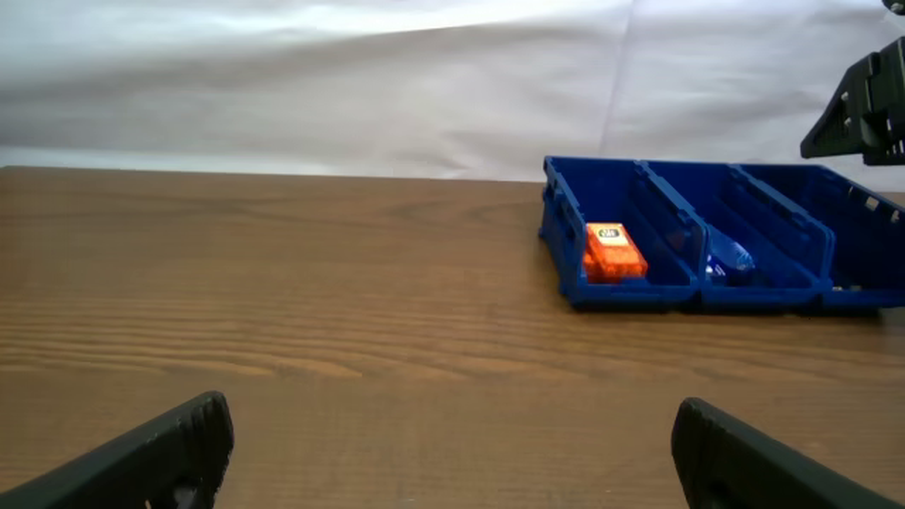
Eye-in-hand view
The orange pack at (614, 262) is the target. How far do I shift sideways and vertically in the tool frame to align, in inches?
Shift 4.9 in right and 3.9 in down.
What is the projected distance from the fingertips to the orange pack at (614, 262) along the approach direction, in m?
0.272 m from the fingertips.
